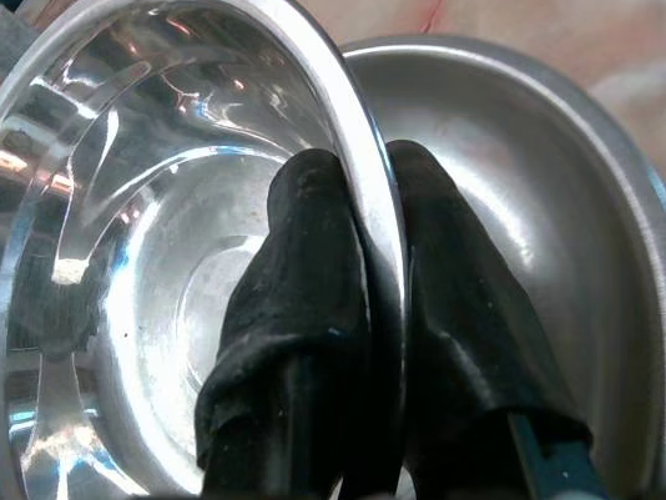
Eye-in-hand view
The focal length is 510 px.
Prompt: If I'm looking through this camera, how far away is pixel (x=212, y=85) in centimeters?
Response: 12.0 cm from the camera.

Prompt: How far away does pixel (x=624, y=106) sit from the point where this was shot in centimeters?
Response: Depth: 13.2 cm.

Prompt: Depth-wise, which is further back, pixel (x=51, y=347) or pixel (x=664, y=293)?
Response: Probably pixel (x=51, y=347).

